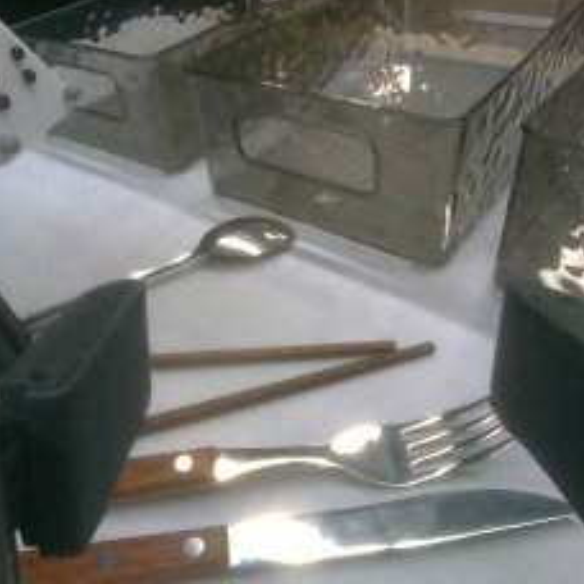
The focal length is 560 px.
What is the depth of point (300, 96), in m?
0.252
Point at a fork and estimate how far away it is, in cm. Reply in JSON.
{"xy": [393, 454], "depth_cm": 19.4}
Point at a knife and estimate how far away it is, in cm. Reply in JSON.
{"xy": [446, 516], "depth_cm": 17.4}
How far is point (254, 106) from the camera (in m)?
0.273
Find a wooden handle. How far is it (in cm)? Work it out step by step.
Position in the image: (170, 472)
Opposite edges: (160, 453), (167, 494)
Size in pixels = sqrt((167 - 160)^2 + (494 - 453)^2) = 42 px
Physical size ≈ 1.3 cm
Distance from the camera = focal length * physical size / size in pixels = 560 * 1.3 / 42 = 17.3 cm
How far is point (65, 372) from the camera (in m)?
0.066
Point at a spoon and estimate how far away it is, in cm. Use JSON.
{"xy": [247, 239], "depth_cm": 29.8}
